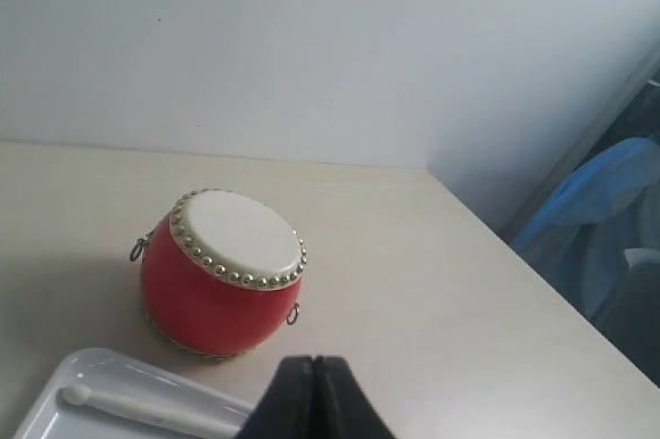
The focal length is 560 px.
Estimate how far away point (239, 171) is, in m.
0.771
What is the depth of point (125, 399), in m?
0.417
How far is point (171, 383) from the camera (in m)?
0.442
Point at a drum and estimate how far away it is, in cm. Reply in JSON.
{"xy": [222, 267], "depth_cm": 43.1}
